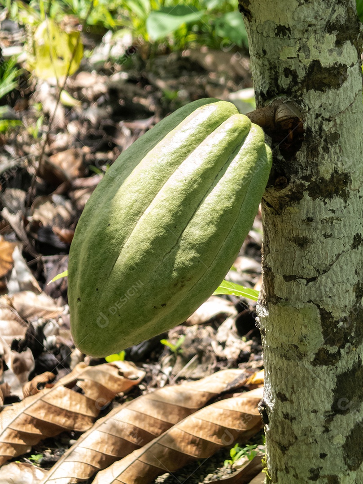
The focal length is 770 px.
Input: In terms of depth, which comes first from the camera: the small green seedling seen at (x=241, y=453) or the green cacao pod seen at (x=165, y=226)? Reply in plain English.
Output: The nearer to the camera, of the small green seedling seen at (x=241, y=453) and the green cacao pod seen at (x=165, y=226), is the green cacao pod.
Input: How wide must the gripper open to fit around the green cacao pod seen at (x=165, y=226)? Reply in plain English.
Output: The real-world width of the green cacao pod seen at (x=165, y=226) is close to 9.2 cm.
